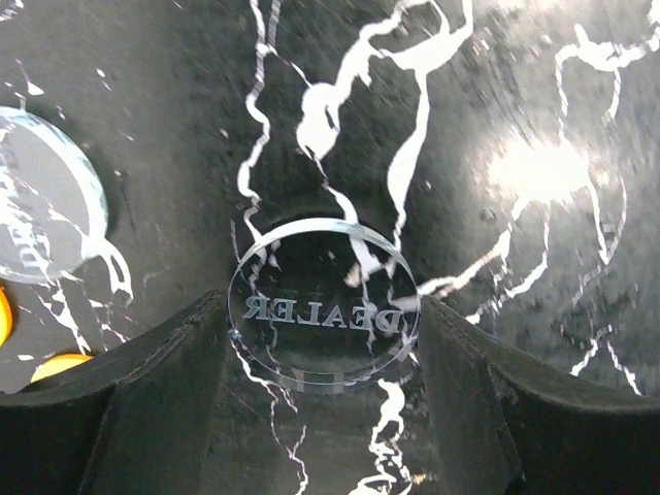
Quick check: how far is the spot at (417,104) from the spot at (111,366)? Roughly is fine. Answer in a sentence. The 3D distance between the spot at (417,104) and the spot at (111,366) comes to 0.10m.
Depth check: is the spot at (377,372) in front of the spot at (417,104) from the camera's point of view? No
what depth is the spot at (260,160) at
Roughly is fine. Answer in a sentence. Measured from the camera, the spot at (260,160) is 0.13m away.
Quick one: depth of the spot at (184,388)? Roughly is fine. Answer in a sentence. The spot at (184,388) sits 0.10m from the camera.
does the camera sit more than 0.03m from the spot at (111,366) Yes
How far is it from the spot at (184,388) over to the spot at (260,160)? Roughly is fine. Answer in a sentence. The distance from the spot at (184,388) to the spot at (260,160) is 0.07m.
So how far away from us is the spot at (625,159) in this picture? Roughly is fine. Answer in a sentence. From the lens, the spot at (625,159) is about 0.13m away.
